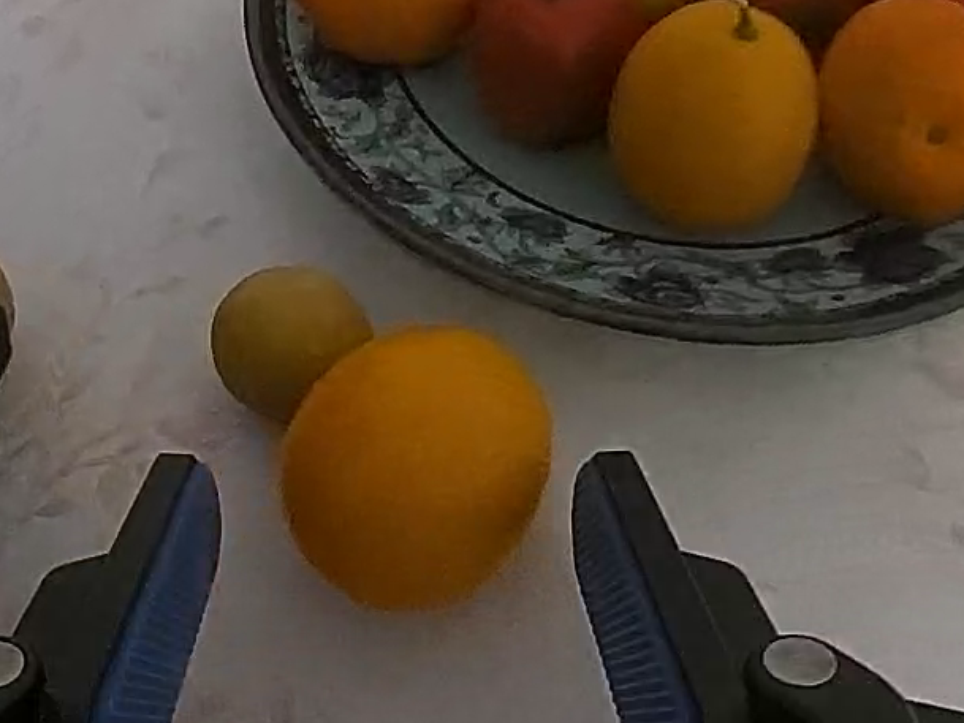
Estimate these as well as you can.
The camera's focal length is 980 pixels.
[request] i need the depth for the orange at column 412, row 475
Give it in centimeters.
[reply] It's roughly 11.4 cm from the lens.
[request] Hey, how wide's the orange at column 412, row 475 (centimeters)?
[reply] 3.7 cm wide.
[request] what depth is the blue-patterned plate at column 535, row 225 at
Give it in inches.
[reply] The depth is 6.1 in.
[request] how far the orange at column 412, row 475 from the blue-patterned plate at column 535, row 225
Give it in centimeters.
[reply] That's roughly 5.6 cm.
